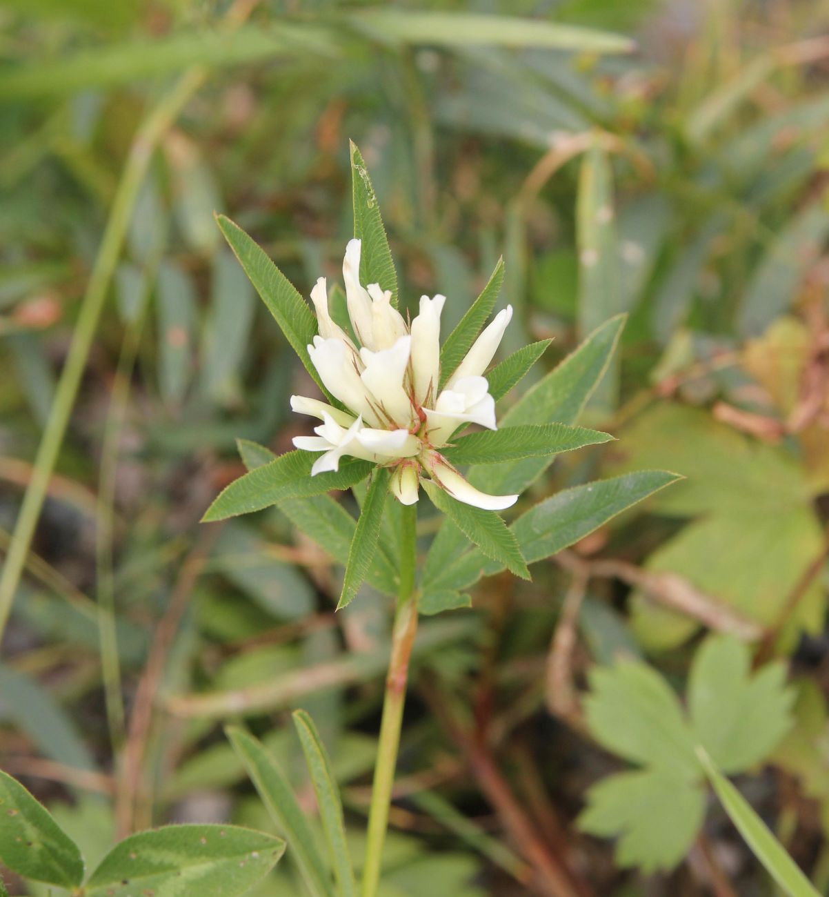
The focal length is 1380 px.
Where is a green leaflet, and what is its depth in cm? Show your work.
Position in the image: (532, 409)
Opposite edges: (424, 582), (620, 314)
Apparent size = sqrt((620 - 424)^2 + (582 - 314)^2) = 332 px
Physical size ≈ 5.2 cm
Depth = focal length * physical size / apparent size = 1380 * 5.2 / 332 = 21.6 cm
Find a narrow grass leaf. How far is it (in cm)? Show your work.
Position in the image: (482, 32)
Opposite edges: (350, 18), (633, 42)
Apparent size = sqrt((633 - 350)^2 + (42 - 18)^2) = 284 px
Physical size ≈ 6.7 cm
Depth = focal length * physical size / apparent size = 1380 * 6.7 / 284 = 32.6 cm
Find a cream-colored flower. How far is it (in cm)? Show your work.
Position in the image: (395, 390)
Opposite edges: (323, 280), (487, 508)
Apparent size = sqrt((487 - 323)^2 + (508 - 280)^2) = 281 px
Physical size ≈ 3.6 cm
Depth = focal length * physical size / apparent size = 1380 * 3.6 / 281 = 17.7 cm
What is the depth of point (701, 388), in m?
0.33
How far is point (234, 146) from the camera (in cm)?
40.9
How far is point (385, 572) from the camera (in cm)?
20.3
